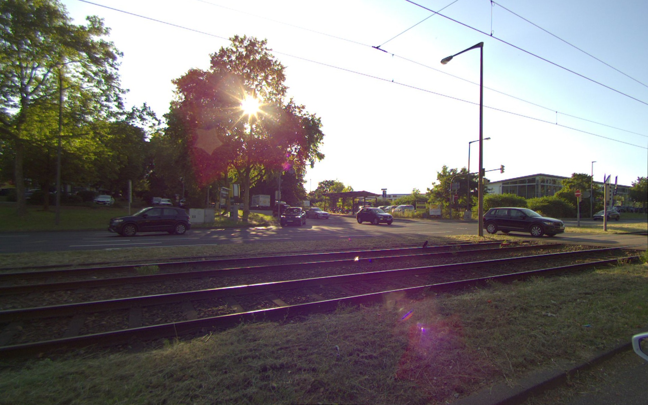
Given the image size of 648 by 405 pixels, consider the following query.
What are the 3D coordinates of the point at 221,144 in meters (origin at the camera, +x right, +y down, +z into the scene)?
(-11.46, -6.32, 36.35)

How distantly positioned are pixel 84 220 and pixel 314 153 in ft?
93.9

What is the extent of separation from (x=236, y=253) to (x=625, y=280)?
9099 mm

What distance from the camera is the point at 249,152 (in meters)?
37.6

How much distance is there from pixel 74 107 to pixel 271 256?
2426cm

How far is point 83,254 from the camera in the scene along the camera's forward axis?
865 centimetres

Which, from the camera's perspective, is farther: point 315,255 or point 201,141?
point 201,141

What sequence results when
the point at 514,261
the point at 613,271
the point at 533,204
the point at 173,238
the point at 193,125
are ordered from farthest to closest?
the point at 533,204
the point at 193,125
the point at 173,238
the point at 514,261
the point at 613,271

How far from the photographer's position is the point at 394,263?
875 cm

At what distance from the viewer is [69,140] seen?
2834 cm

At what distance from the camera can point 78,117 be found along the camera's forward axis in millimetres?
22644

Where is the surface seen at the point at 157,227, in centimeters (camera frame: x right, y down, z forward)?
(-923, 120, 1810)

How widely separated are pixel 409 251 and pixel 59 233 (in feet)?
58.4

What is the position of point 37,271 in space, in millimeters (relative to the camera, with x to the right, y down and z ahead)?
(-6175, 1361, 7101)

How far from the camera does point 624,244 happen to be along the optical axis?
1310 cm

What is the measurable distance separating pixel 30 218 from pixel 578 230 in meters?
36.9

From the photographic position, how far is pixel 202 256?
944 centimetres

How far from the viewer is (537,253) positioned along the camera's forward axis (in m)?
10.9

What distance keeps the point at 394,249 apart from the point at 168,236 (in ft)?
35.4

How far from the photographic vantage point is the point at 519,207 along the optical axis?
173ft

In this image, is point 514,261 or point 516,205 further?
point 516,205

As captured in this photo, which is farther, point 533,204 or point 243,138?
point 533,204

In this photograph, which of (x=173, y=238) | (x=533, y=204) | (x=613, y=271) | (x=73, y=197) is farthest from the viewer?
(x=533, y=204)
